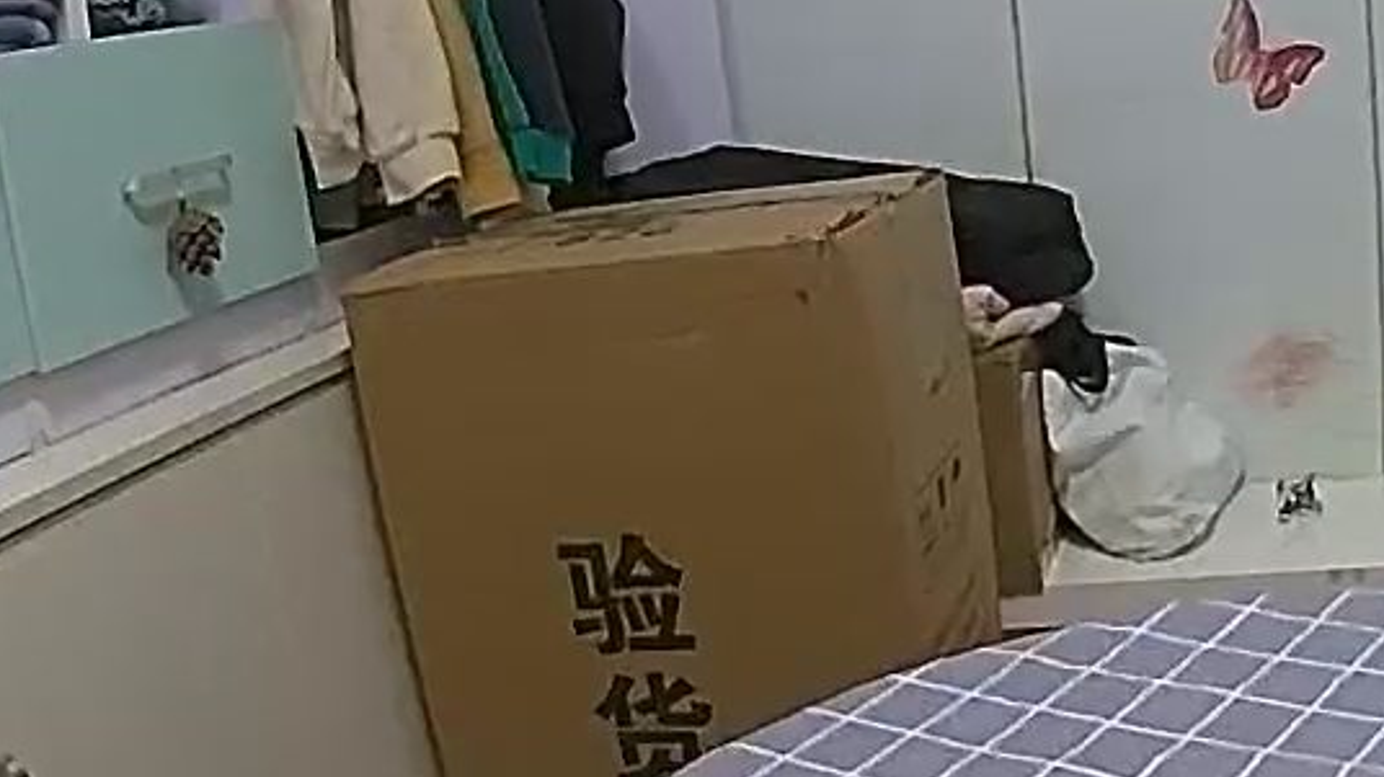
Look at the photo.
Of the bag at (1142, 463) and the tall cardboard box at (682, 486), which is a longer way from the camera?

The bag

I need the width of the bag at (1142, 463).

0.8 ft

